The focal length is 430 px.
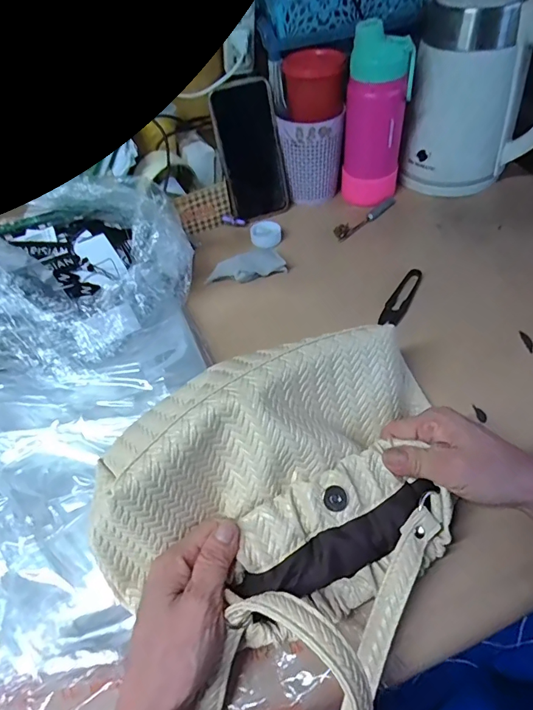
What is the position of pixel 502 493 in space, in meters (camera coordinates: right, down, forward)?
(0.161, 0.095, 0.291)

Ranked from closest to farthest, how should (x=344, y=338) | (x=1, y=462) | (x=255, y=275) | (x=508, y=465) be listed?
(x=508, y=465)
(x=344, y=338)
(x=1, y=462)
(x=255, y=275)

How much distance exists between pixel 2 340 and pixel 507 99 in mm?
648

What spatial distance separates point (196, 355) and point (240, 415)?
0.567ft

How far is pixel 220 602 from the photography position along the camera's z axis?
25.9 cm

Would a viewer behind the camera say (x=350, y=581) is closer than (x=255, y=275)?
Yes

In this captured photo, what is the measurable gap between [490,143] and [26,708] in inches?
29.27

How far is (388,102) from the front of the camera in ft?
1.70

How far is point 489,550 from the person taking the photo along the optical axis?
32.2 centimetres

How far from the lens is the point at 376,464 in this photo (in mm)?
318

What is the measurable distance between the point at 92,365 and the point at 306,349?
0.23 meters

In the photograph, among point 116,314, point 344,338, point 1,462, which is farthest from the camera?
point 116,314

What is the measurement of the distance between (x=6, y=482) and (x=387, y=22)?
72.3 centimetres

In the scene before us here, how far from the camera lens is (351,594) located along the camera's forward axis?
11.51 inches

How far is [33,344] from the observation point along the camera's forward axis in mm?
421

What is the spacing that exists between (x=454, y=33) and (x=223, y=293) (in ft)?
1.31

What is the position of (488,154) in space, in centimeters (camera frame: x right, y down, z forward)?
(29.9, -27.0, 57.4)

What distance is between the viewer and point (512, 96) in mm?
531

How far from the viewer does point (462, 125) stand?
1.781 ft

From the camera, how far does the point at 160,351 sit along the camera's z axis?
0.45 meters

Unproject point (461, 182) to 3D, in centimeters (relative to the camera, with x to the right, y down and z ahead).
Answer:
(27.4, -24.3, 59.9)

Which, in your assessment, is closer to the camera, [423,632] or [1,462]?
[423,632]

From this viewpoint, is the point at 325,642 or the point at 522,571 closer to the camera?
the point at 325,642
